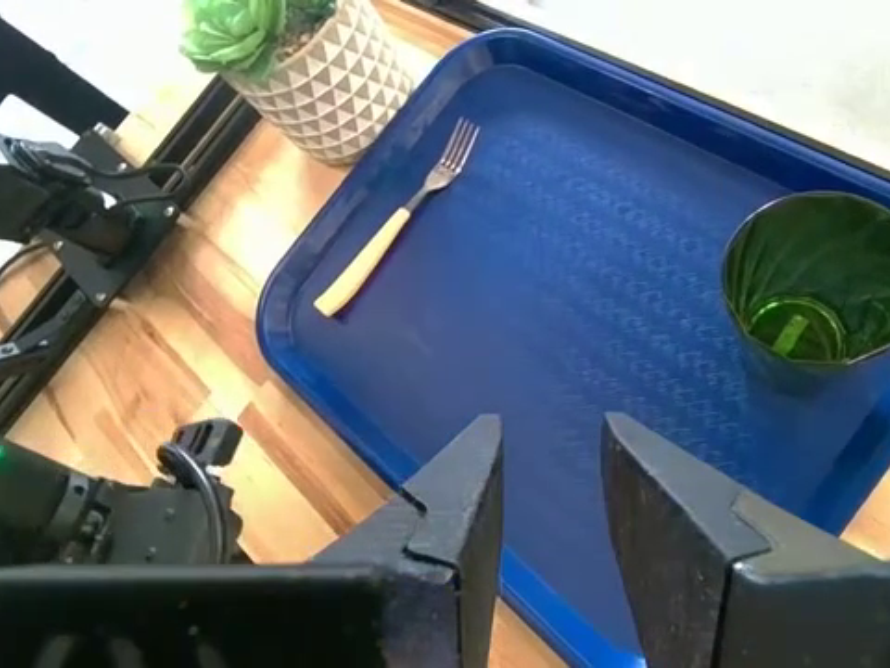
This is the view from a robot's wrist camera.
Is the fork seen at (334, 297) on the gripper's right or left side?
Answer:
My answer: left.
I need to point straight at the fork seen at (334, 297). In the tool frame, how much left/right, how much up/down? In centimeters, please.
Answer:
It's 15.0 centimeters left and 9.1 centimeters down.
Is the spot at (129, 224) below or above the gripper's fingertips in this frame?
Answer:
The spot at (129, 224) appears above the gripper's fingertips in the frame.
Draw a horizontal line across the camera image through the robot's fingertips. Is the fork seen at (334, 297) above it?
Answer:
Yes.
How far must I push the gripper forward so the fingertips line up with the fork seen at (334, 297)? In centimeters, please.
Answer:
Approx. 38.4 centimeters.
